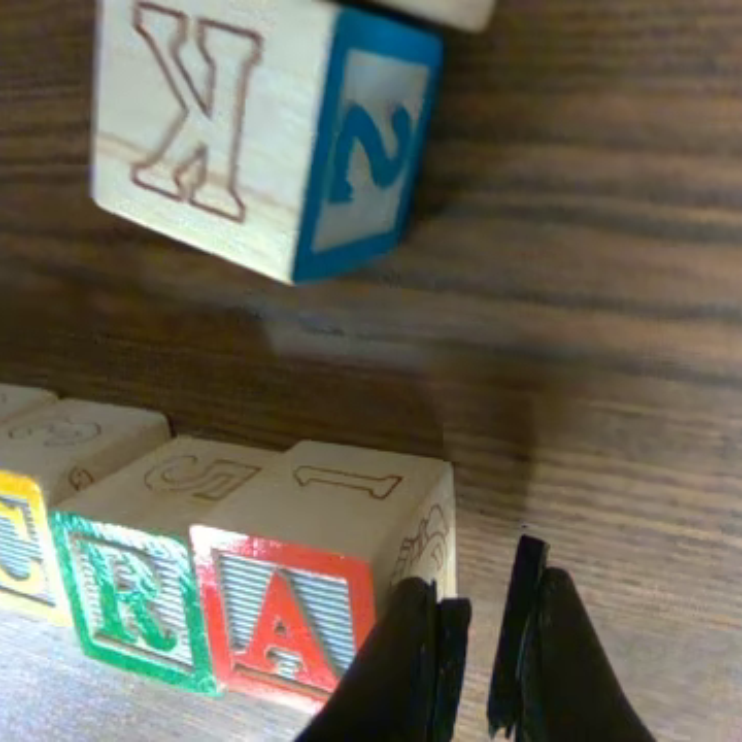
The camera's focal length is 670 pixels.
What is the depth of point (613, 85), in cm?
8.6
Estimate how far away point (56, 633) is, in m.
0.176
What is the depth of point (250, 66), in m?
0.071
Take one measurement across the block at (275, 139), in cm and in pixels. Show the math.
Physical size: about 4.2 cm
Opposite edges: (96, 132), (421, 146)
Apparent size = sqrt((421 - 96)^2 + (146 - 132)^2) = 325 px
